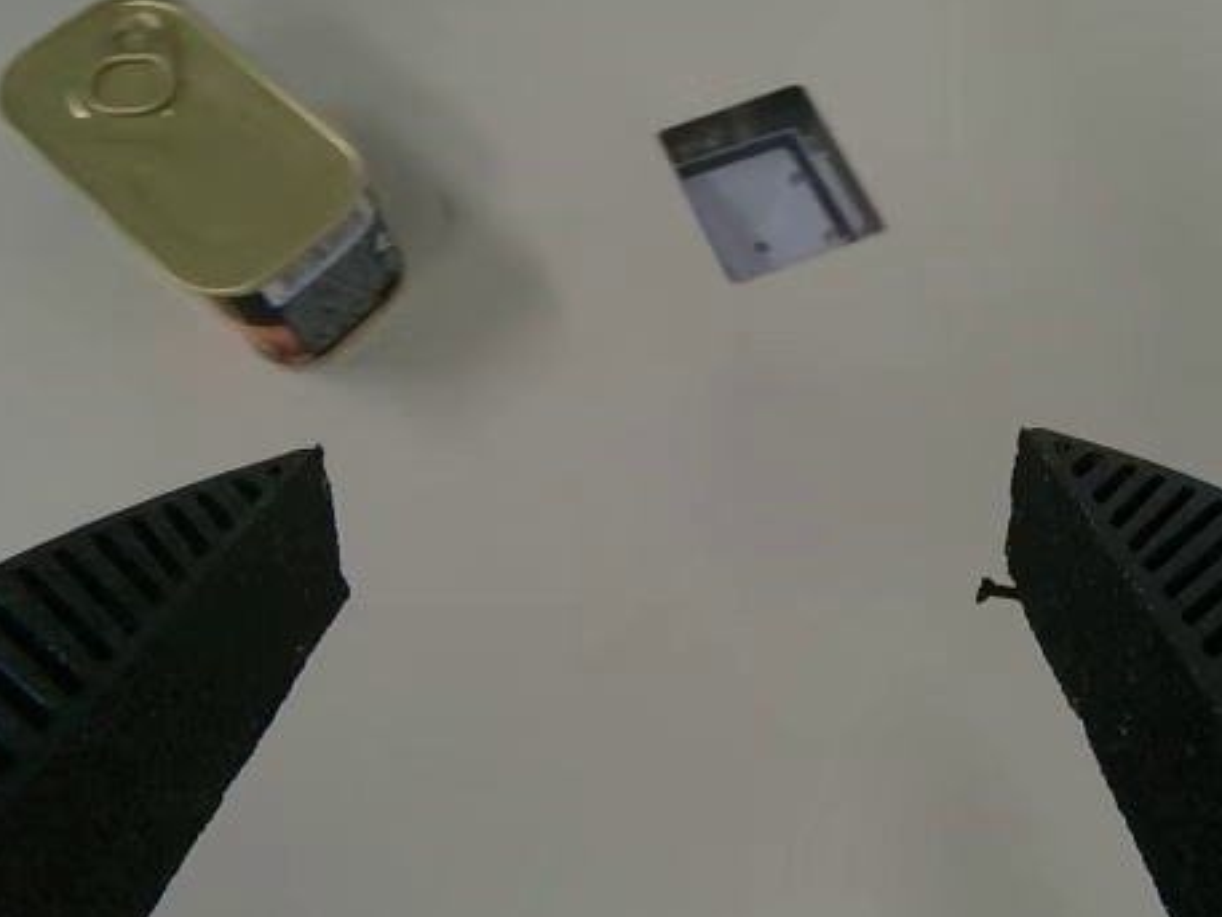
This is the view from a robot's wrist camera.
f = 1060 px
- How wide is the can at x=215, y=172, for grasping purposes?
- Approximately 2.2in.
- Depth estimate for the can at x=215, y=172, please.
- Approximately 10.7in.
